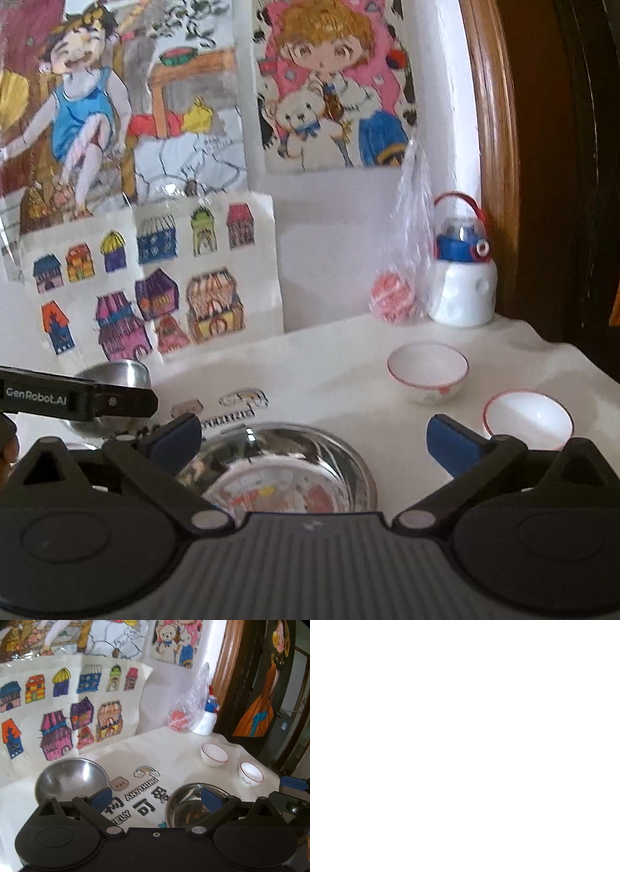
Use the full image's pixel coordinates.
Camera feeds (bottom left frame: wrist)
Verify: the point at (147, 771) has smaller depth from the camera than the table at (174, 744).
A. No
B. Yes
B
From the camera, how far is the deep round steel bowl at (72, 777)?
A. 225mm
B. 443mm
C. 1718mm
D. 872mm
A
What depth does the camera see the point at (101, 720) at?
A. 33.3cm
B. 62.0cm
A
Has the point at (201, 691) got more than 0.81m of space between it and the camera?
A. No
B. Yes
A
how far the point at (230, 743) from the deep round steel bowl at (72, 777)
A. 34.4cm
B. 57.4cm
B
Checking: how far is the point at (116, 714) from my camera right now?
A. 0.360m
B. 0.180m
A
